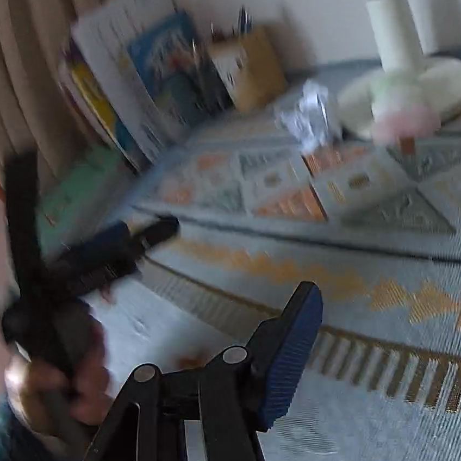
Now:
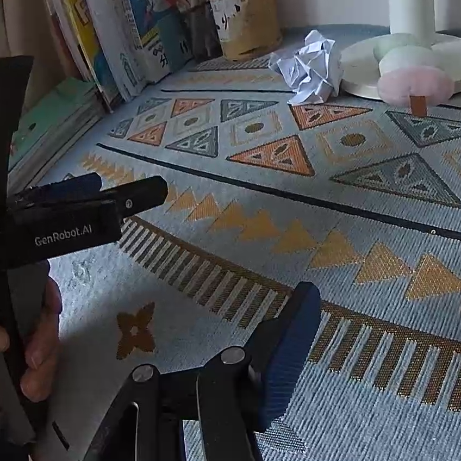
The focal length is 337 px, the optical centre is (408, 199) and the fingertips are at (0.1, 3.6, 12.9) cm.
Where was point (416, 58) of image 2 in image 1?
[401, 97]
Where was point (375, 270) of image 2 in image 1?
[382, 299]
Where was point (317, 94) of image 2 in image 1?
[322, 141]
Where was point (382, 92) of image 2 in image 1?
[378, 133]
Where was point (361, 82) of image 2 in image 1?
[361, 123]
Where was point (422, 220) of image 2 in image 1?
[421, 250]
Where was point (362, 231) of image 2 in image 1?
[370, 266]
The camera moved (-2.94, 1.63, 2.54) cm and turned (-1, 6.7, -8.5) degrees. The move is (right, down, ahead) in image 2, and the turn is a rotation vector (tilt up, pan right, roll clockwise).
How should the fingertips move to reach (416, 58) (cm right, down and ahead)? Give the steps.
Match in image 1: (401, 97)
Lens distortion: small
With the camera's turn undone = (401, 97) rotated by (1, -6.7, 8.5) degrees = (377, 87)
Parallax in x = 377 - 416 = -39 px
Pixels from centre = 377 - 408 = -31 px
Depth = (focal length * move right - pixels from centre * move ahead) / parallax = (337 * (-2.94) - (-31) * 2.54) / (-39) = (-990.78 - (-78.74)) / (-39) = -912.04 / (-39) = 23.4 cm
Right of the camera: about 0.5 cm
Down from the camera: about -10.4 cm
Offset = (right, down, depth) - fingertips = (0.5, -10.4, 23.4) - (0.1, 3.6, 12.9) = (0.4, -14.0, 10.5) cm
Between the fingers? no
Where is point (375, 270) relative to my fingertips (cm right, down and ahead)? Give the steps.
Match in image 1: (382, 299)
Lens distortion: small
With the camera's turn undone = (382, 299) rotated by (1, -6.7, 8.5) degrees = (328, 286)
Parallax in x = 328 - 375 = -47 px
Pixels from centre = 328 - 408 = -80 px
Depth = (focal length * move right - pixels from centre * move ahead) / parallax = (337 * (-2.94) - (-80) * 2.54) / (-47) = (-990.78 - (-203.2)) / (-47) = -787.58 / (-47) = 16.8 cm
Right of the camera = (x - centre x) * depth / focal length = (375 - 408) * 16.8 / 337 = -1.6 cm
Down from the camera = (y - centre y) * depth / focal length = (270 - 199) * 16.8 / 337 = 3.5 cm
Offset = (right, down, depth) - fingertips = (-1.6, 3.5, 16.8) - (0.1, 3.6, 12.9) = (-1.7, -0.1, 3.9) cm
Between the fingers? no
